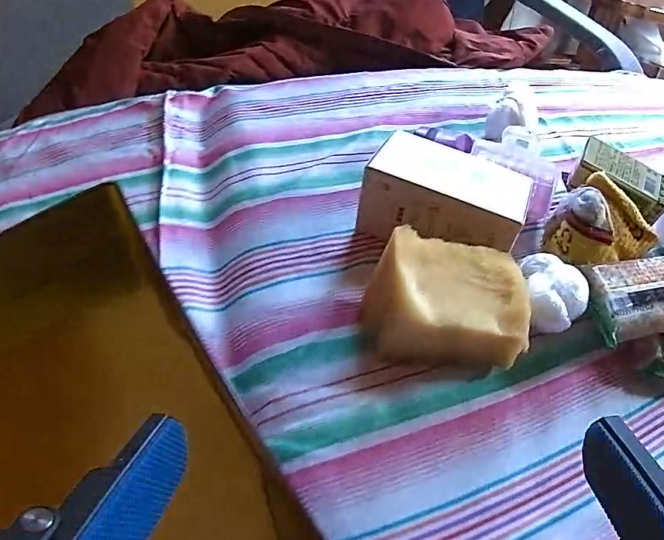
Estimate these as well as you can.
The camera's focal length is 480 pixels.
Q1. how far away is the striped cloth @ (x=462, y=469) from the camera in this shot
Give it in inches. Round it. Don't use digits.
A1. eight inches

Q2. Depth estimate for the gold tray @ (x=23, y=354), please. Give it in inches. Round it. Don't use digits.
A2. ten inches

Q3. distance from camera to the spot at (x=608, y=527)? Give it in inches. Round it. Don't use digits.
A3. seven inches

